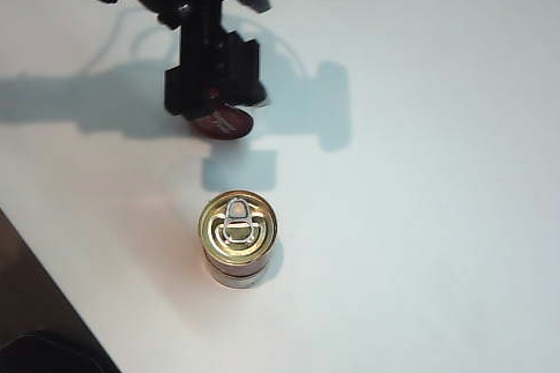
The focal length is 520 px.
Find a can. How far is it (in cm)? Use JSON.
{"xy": [238, 225], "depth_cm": 35.8}
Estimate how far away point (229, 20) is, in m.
0.485
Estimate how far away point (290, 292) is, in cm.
41.8
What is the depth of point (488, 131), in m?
0.455
